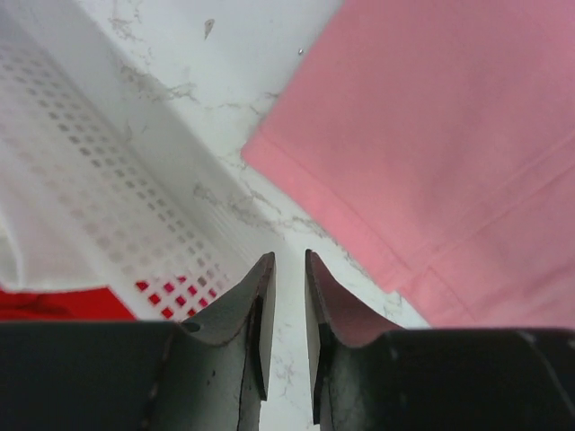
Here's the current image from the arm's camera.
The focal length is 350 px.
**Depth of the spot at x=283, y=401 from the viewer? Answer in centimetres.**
Depth: 33.1 cm.

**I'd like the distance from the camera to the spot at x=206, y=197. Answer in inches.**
The spot at x=206, y=197 sits about 10.5 in away.

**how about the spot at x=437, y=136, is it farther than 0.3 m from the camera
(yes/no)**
No

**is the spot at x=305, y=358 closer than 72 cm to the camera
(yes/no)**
Yes

